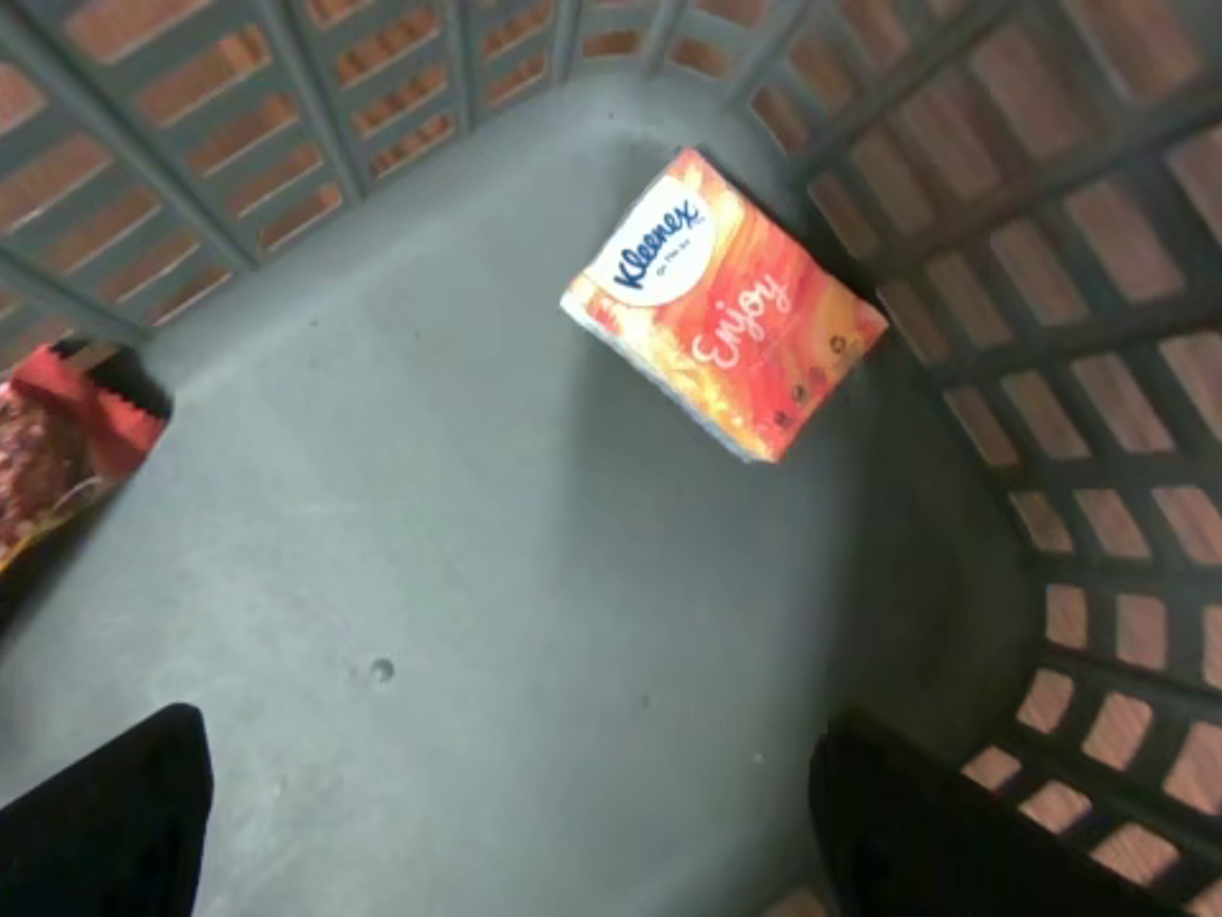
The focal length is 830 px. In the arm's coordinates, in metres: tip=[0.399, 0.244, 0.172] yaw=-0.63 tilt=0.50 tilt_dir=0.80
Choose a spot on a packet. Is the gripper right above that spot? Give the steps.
Packet: at (701, 294)
Where the gripper would land: (463, 593)
Gap right in the image ~ 0.060 m
Gap up in the image ~ 0.082 m
Image right, in the arm's axes = (cos(yaw), sin(yaw)) = (cos(-0.63), sin(-0.63)) = (0.808, -0.589)
Image up, in the arm's axes = (-sin(yaw), cos(yaw)) = (0.589, 0.808)
Move = gap right * image right + gap up * image up = 0.060 * (0.808, -0.589) + 0.082 * (0.589, 0.808) = (0.097, 0.031) m
Goal = tip + move = (0.399, 0.244) + (0.097, 0.031) = (0.496, 0.275) m
Distance to move = sqrt(0.097**2 + 0.031**2) = 0.102 m
Lined up (within 0.02 m)? 0.102 >= 0.02, so no
